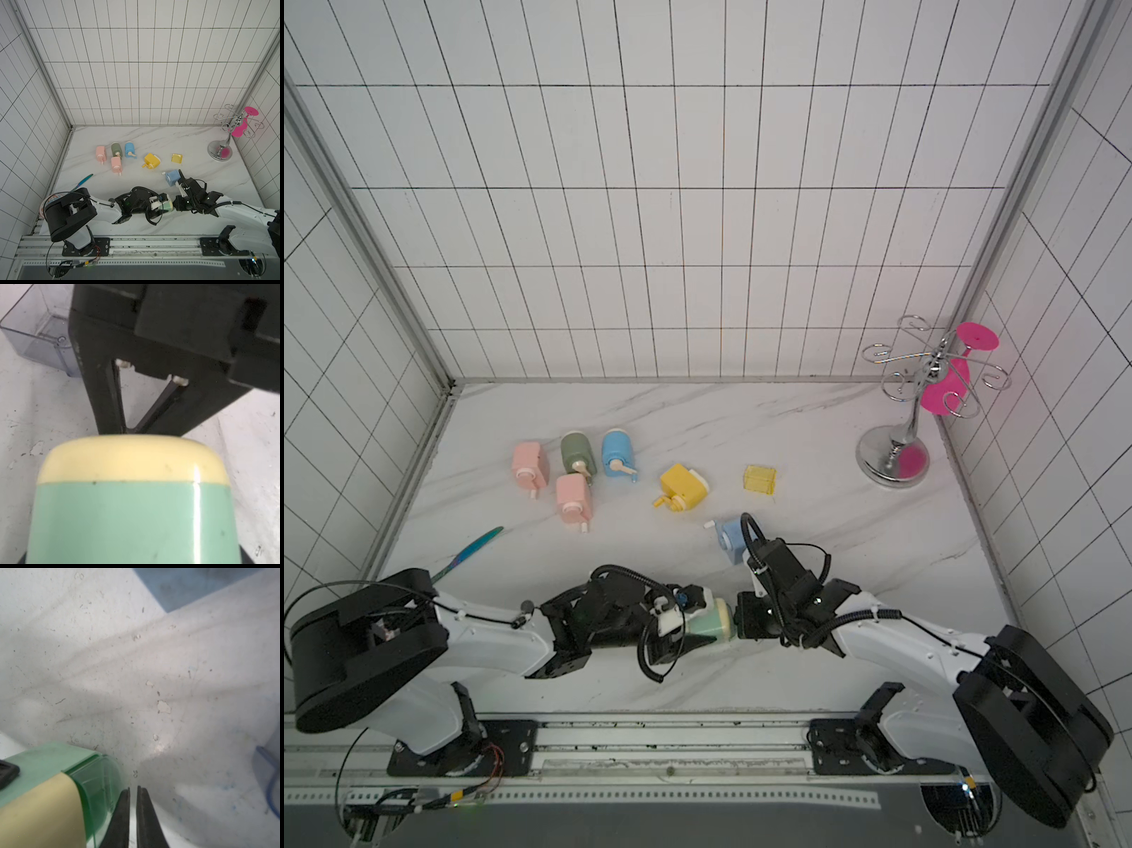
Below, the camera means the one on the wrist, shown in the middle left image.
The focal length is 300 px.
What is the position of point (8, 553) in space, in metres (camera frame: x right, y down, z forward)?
(-0.062, 0.055, 0.147)

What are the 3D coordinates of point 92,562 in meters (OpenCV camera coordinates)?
(-0.010, 0.027, 0.068)

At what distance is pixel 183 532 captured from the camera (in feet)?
0.233

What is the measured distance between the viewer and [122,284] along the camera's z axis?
6.6 centimetres

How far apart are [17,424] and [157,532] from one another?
0.433 feet

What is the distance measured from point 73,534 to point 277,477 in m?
0.124

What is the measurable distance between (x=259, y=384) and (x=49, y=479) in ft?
0.199

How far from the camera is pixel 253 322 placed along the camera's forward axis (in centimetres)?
7.3

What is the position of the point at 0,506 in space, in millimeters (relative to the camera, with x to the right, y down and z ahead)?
(-71, 38, 156)

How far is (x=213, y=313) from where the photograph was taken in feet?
0.226

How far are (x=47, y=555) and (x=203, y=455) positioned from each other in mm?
43

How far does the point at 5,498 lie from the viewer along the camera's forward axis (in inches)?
6.20

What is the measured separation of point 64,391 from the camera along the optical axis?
0.610 ft

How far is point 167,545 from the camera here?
0.228ft

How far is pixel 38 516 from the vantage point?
7.8 centimetres

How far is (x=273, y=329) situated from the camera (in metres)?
0.071

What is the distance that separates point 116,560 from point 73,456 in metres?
0.024
